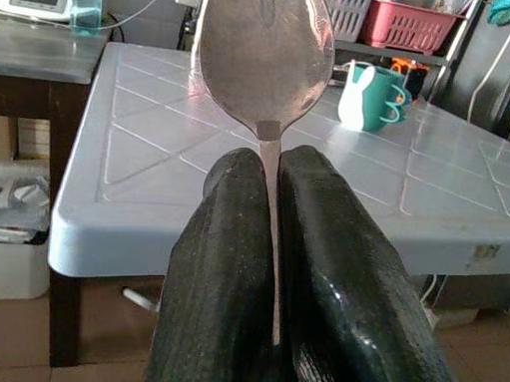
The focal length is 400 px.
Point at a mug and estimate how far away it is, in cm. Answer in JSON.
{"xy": [374, 97], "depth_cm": 58.5}
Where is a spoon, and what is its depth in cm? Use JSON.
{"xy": [265, 50], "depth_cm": 11.9}
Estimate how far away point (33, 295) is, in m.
1.103
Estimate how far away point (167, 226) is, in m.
0.286
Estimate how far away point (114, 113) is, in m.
0.494
